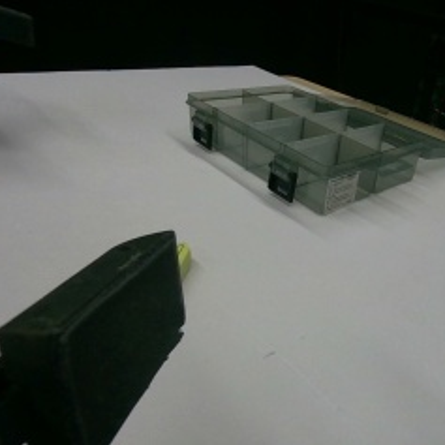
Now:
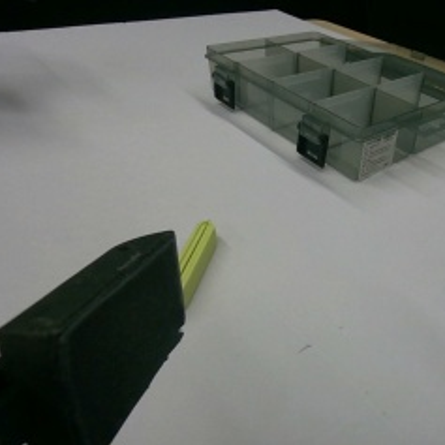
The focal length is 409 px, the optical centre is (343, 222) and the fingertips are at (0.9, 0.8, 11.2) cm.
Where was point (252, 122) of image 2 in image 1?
[227, 162]
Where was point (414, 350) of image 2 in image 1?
[369, 359]
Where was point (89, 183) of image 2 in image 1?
[71, 210]
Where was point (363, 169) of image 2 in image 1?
[327, 205]
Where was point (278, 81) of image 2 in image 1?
[253, 125]
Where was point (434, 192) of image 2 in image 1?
[393, 227]
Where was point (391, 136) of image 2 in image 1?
[353, 175]
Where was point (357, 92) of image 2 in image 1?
[324, 137]
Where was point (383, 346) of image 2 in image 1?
[341, 355]
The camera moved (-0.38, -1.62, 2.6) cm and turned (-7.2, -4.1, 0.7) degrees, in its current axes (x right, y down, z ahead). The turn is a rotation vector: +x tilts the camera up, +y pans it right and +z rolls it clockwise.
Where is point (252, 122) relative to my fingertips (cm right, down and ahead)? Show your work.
Same point in image 1: (227, 162)
Lens distortion: small
With the camera's turn undone = (227, 162) rotated by (7.2, 4.1, -0.7) degrees = (254, 111)
Disparity in y = 111 − 122 = -11 px
Pixels from centre = 111 − 222 = -111 px
Depth = (focal length × move down − pixels from centre × move ahead) / disparity = (409 × (-1.62) − (-111) × 2.6) / (-11) = (-662.58 − (-288.6)) / (-11) = -373.98 / (-11) = 34.0 cm
Right of the camera = (x − centre x) × depth / focal length = (252 − 343) × 34.0 / 409 = -7.6 cm
Down from the camera = (y − centre y) × depth / focal length = (122 − 222) × 34.0 / 409 = -8.3 cm
Offset = (right, down, depth) − fingertips = (-7.6, -8.3, 34.0) − (0.9, 0.8, 11.2) = (-8.5, -9.1, 22.8) cm
Would closing now pinch that exact spot? no
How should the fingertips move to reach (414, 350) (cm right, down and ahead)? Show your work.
Same point in image 1: (369, 359)
Lens distortion: small
With the camera's turn undone = (369, 359) rotated by (7.2, 4.1, -0.7) degrees = (399, 304)
Disparity in y = 304 − 350 = -46 px
Pixels from centre = 304 − 222 = 82 px
Depth = (focal length × move down − pixels from centre × move ahead) / disparity = (409 × (-1.62) − 82 × 2.6) / (-46) = (-662.58 − 213.2) / (-46) = -875.78 / (-46) = 19.0 cm
Right of the camera = (x − centre x) × depth / focal length = (414 − 343) × 19.0 / 409 = 3.3 cm
Down from the camera = (y − centre y) × depth / focal length = (350 − 222) × 19.0 / 409 = 5.9 cm
Offset = (right, down, depth) − fingertips = (3.3, 5.9, 19.0) − (0.9, 0.8, 11.2) = (2.4, 5.1, 7.8) cm
Would closing now pinch that exact spot? no
